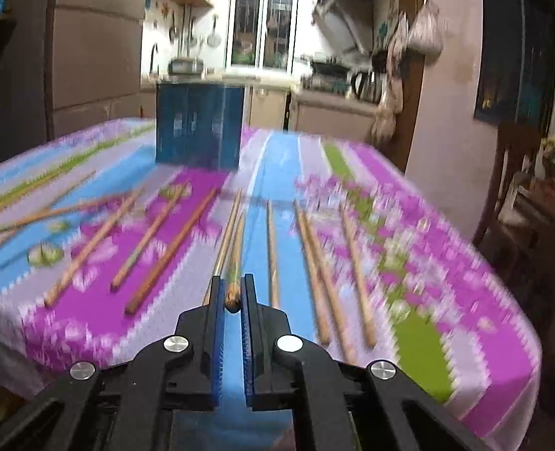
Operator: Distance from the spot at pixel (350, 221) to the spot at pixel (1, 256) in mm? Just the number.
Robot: 382
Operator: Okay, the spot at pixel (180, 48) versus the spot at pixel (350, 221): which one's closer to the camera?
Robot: spot at pixel (350, 221)
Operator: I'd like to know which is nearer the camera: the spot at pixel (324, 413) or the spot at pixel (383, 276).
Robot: spot at pixel (324, 413)
